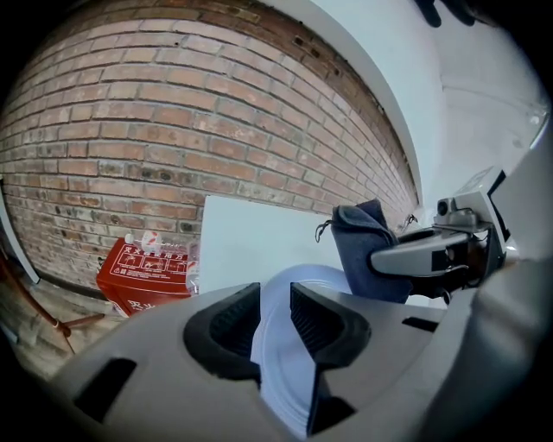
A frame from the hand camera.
**If I'm looking through this camera, how far away is the spot at pixel (379, 266)? Round it. Don't use digits.**
Eleven centimetres.

**distance from camera to the brick wall at (174, 129)? Round it. Don't use digits. Answer missing if you can't see it.**
Twenty-six centimetres.

